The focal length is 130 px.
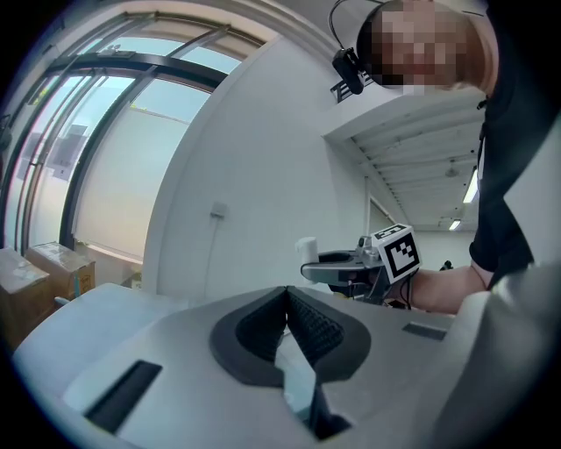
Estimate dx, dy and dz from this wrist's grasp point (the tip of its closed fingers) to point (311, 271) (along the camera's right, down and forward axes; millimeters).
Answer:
(39, 25, 94)

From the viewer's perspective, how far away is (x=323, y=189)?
137.4cm

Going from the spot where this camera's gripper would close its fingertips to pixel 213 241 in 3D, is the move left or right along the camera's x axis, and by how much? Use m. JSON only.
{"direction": "left", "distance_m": 0.436}

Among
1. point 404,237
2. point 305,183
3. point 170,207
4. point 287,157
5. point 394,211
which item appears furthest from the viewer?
point 394,211

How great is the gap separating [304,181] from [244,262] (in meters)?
0.885

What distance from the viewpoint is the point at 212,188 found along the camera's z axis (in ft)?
2.506

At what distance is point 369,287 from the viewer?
17.7 centimetres

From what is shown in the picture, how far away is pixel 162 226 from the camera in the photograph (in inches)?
22.99

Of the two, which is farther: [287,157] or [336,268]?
[287,157]

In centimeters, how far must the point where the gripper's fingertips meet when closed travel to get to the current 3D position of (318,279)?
11.0

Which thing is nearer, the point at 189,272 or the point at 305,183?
the point at 189,272

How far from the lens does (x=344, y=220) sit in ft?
5.261

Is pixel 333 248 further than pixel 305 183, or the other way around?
pixel 333 248

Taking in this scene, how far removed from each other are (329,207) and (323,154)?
625mm

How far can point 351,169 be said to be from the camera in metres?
1.804

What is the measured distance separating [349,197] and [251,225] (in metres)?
1.454

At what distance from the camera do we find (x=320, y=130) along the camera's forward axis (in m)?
1.416

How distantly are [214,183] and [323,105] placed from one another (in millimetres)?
1933

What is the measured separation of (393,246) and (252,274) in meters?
0.895

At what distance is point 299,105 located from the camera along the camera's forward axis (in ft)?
4.035

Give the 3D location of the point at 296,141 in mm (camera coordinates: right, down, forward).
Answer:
(138, -805, 1180)

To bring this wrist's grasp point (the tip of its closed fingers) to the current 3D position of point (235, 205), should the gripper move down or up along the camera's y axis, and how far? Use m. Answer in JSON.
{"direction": "up", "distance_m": 0.170}

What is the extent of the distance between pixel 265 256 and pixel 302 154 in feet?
3.341

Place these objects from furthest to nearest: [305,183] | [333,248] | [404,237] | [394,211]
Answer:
[394,211] → [333,248] → [305,183] → [404,237]

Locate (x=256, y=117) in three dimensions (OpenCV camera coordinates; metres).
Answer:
(-0.222, -0.891, 0.935)

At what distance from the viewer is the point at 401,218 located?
3732 mm

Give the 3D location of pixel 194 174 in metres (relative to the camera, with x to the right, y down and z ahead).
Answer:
(-0.542, -0.301, 0.695)
